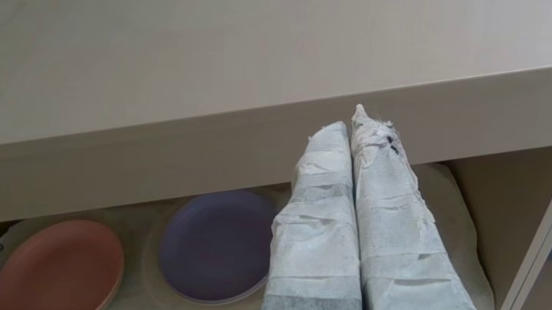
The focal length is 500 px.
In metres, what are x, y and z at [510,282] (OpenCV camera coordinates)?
(0.297, 0.162, 0.605)

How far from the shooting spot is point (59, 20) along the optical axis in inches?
18.27

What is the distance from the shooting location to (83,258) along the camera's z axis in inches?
30.73

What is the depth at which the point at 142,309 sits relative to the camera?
0.72 meters

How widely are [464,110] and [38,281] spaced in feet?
2.25

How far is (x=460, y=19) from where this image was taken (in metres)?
0.38

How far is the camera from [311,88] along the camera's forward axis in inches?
13.87

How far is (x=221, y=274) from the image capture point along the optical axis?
2.383 ft

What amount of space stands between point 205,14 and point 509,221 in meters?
0.42

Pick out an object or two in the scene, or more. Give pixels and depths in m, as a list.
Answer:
- purple plate [216,244]: 0.762 m
- pink plate [58,277]: 0.770 m

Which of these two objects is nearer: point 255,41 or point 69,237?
point 255,41

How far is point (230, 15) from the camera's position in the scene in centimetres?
43.2

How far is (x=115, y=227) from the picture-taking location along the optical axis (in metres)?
0.81

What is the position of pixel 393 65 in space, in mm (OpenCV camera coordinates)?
(85, -65, 356)

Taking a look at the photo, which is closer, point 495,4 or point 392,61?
point 392,61

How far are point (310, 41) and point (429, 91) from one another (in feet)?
0.34

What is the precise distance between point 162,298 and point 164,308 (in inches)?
0.60

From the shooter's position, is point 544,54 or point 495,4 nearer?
point 544,54
